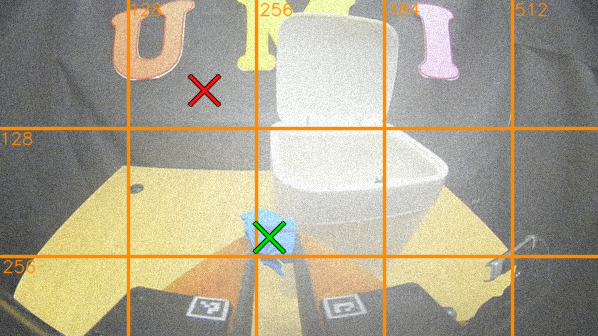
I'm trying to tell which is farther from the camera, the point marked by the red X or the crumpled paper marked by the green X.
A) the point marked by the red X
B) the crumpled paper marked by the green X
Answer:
A)
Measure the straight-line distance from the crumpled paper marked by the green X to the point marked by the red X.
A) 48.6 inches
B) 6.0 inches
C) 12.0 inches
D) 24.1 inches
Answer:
D)
